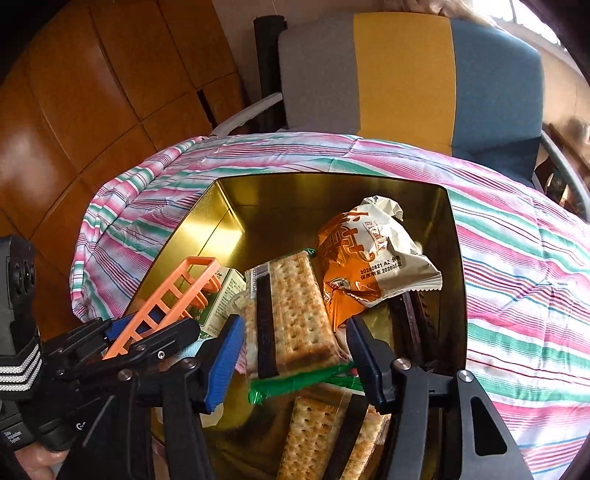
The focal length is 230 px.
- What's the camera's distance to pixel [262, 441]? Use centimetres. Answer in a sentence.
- The depth of pixel [262, 441] is 13.1 cm.
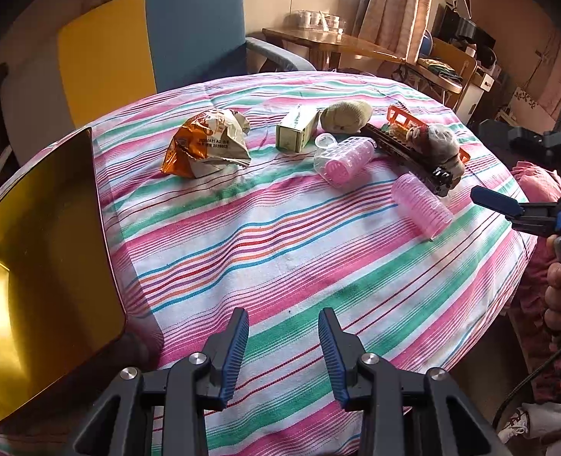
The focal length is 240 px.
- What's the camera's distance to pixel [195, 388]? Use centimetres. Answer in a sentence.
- The depth of pixel [195, 388] is 5.9 cm.
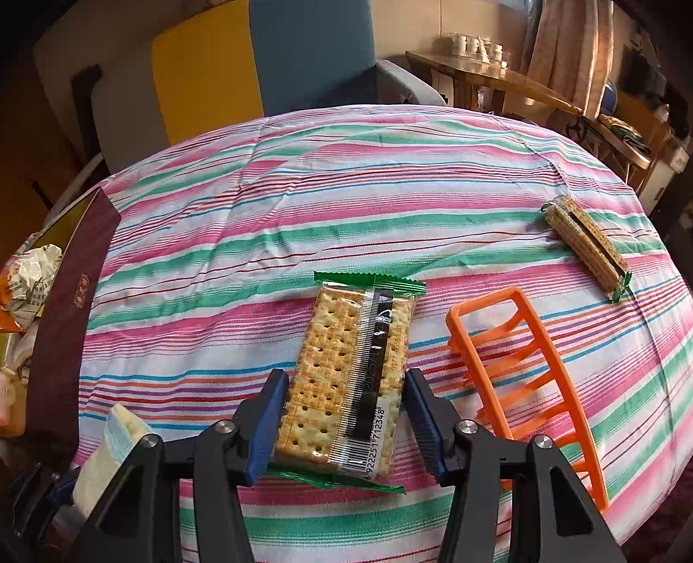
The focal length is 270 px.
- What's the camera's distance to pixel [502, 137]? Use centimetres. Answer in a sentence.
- The depth of pixel [502, 137] is 27.5 cm.
